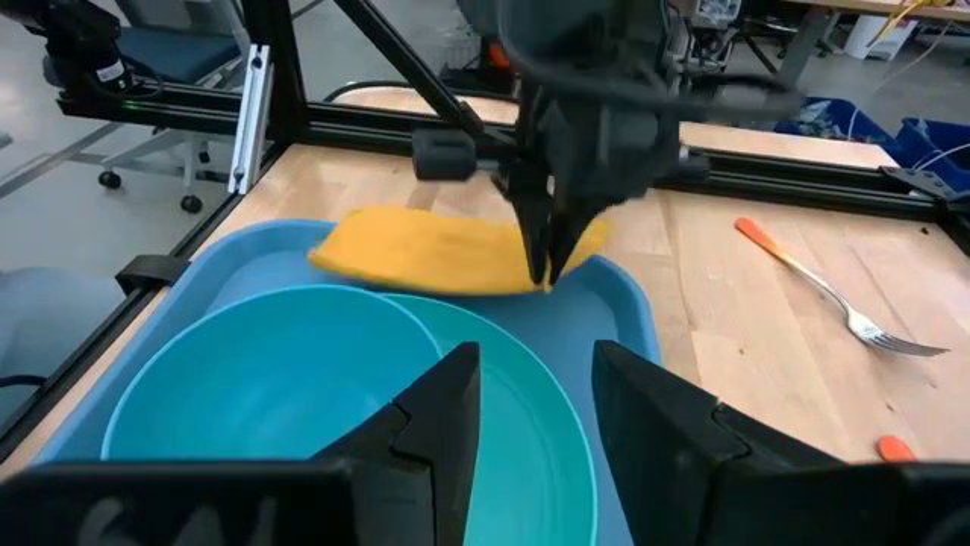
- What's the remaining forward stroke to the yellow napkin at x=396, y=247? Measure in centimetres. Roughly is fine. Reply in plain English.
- Projected onto the approach axis, the distance from the fingertips to the yellow napkin at x=396, y=247 comes to 27 centimetres.
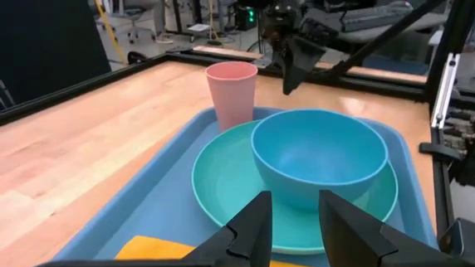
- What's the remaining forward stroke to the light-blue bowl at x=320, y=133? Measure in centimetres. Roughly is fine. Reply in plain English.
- Projected onto the approach axis, the distance from the fingertips to the light-blue bowl at x=320, y=133 comes to 25 centimetres.
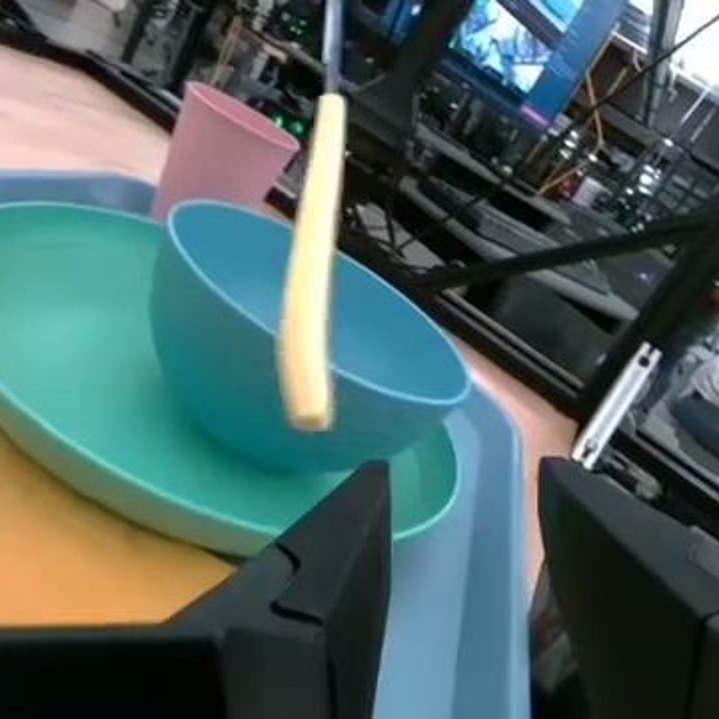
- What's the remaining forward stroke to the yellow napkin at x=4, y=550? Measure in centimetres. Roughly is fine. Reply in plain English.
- Projected onto the approach axis, the distance from the fingertips to the yellow napkin at x=4, y=550 comes to 6 centimetres.
